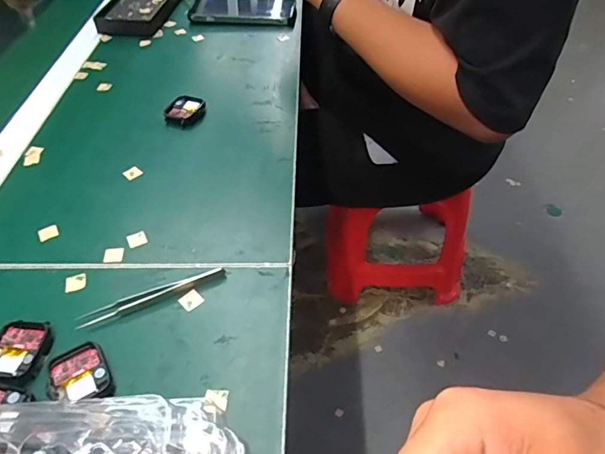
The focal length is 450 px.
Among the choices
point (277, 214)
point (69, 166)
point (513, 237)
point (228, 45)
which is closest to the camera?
point (277, 214)

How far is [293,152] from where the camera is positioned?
470 mm

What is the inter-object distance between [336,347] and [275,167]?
747 millimetres

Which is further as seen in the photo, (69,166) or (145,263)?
(69,166)

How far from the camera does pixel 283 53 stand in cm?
61.5

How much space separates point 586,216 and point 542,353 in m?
0.567

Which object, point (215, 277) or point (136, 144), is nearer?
point (215, 277)

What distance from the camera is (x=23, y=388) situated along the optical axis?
11.97 inches

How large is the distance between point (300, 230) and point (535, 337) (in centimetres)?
66.8

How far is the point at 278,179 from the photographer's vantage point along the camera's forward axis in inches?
17.79

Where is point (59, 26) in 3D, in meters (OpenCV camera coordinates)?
(-0.829, -0.682, 1.531)

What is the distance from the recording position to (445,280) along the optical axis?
3.652 feet

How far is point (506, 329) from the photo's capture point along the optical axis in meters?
1.132

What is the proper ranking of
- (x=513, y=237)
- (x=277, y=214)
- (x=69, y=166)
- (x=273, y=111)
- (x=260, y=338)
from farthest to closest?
(x=513, y=237) > (x=273, y=111) > (x=69, y=166) > (x=277, y=214) > (x=260, y=338)

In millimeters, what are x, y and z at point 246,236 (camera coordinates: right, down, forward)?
(-50, 9, 402)

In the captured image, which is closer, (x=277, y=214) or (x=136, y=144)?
(x=277, y=214)

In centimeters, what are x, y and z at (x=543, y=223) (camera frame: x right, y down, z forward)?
(75.7, -1.2, 141.2)

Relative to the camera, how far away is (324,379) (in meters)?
1.059

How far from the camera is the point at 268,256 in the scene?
38.2 centimetres

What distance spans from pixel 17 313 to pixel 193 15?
20.55 inches

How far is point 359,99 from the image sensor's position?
72.6 cm

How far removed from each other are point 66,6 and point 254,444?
1791 mm

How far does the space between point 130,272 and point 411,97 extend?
357 mm
